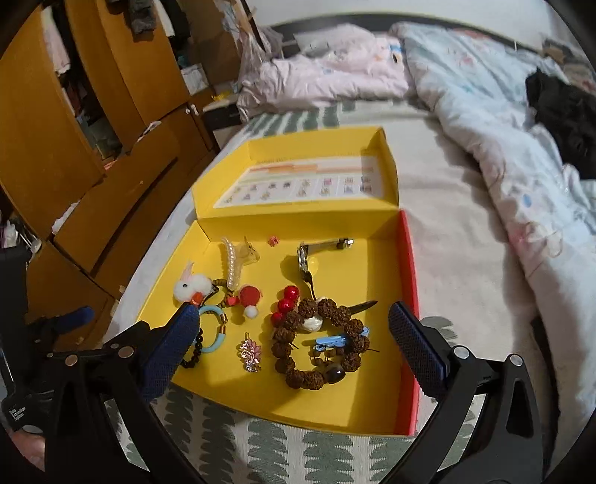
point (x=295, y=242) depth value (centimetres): 35
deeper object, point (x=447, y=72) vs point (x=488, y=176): point (x=447, y=72)
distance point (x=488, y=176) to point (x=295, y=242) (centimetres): 36
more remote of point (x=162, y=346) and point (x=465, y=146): point (x=465, y=146)
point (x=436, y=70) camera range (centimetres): 53
